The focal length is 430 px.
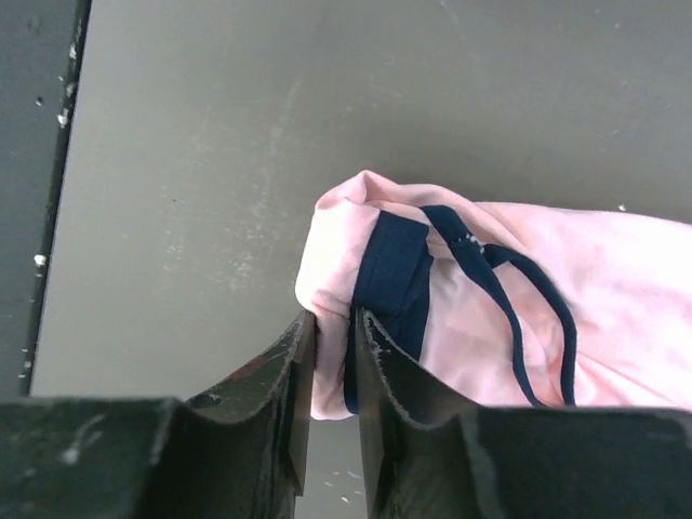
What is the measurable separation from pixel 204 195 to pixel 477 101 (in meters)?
0.10

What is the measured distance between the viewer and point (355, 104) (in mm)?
142

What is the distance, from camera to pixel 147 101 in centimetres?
14.3

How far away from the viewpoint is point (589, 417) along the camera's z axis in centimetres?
3.3

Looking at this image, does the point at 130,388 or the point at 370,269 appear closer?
the point at 370,269

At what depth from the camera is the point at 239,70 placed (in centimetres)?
14.0

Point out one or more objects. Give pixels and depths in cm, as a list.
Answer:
- underwear [638,281]: 14.1 cm

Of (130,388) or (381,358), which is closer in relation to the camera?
(381,358)

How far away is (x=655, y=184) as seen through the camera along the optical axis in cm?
14.5

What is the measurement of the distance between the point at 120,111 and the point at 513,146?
0.14m

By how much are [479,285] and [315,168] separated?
69 millimetres

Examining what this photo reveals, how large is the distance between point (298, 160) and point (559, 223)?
0.295 ft

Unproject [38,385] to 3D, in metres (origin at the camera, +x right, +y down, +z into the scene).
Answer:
(-0.127, 0.051, 0.173)

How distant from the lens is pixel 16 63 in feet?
0.46

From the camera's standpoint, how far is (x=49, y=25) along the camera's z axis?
137 mm

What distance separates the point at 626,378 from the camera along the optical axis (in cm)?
15.0

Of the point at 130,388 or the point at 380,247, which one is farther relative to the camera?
the point at 130,388

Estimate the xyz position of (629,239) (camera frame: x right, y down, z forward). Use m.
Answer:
(0.094, -0.008, 0.139)
